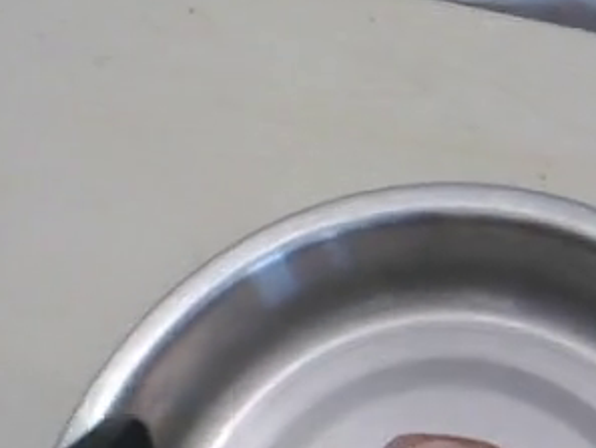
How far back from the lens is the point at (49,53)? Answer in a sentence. The distance from the camera to the point at (49,53) comes out to 32.2 cm.
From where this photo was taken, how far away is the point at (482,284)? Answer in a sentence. The picture puts the point at (482,284) at a depth of 24.9 cm.
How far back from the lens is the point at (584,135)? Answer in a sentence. The point at (584,135) has a depth from the camera of 27.7 cm.
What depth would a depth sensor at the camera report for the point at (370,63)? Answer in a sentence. Relative to the camera, the point at (370,63) sits at a depth of 29.9 cm.
